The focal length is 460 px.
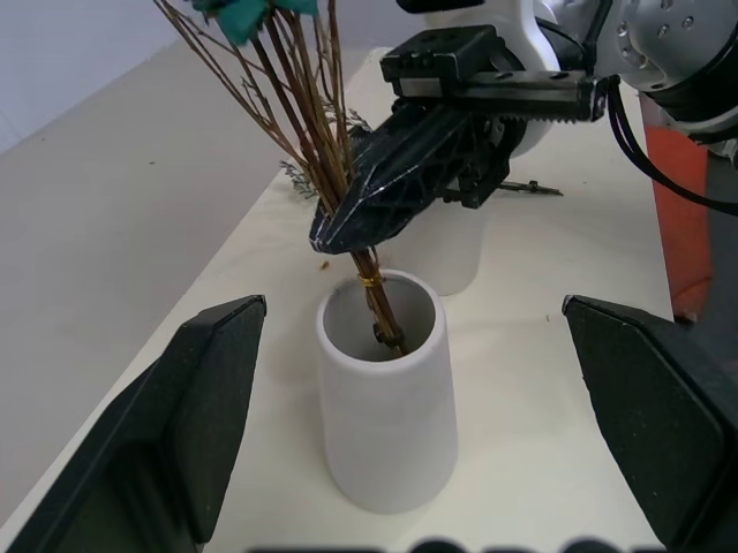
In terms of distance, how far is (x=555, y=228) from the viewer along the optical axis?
414 mm

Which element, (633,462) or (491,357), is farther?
(491,357)

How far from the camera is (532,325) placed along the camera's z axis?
1.120ft

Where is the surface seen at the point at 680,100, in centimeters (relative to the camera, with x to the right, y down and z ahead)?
(16.6, -9.7, 23.8)

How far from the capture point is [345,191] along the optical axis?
14.0 centimetres

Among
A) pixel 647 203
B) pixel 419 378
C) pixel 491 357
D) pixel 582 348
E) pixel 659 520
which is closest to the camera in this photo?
pixel 659 520

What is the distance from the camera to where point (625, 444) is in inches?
3.28

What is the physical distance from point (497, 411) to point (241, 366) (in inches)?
9.59

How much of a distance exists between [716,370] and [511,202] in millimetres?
398

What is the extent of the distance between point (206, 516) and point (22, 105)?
734 millimetres

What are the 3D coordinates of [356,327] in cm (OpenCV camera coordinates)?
(-0.6, 2.1, 21.2)

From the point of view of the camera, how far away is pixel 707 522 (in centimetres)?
6.4

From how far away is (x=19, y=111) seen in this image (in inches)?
23.24

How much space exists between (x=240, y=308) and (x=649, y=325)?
7.4cm

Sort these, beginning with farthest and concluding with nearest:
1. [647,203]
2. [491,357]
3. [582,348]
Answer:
[647,203], [491,357], [582,348]

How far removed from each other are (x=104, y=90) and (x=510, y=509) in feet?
2.651

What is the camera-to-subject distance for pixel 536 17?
0.570ft

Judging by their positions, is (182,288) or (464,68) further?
(182,288)

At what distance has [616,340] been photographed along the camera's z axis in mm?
82

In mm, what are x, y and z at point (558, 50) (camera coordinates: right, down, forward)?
(78, -95, 184)

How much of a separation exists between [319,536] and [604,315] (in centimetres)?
22.8

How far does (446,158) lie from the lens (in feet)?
0.508
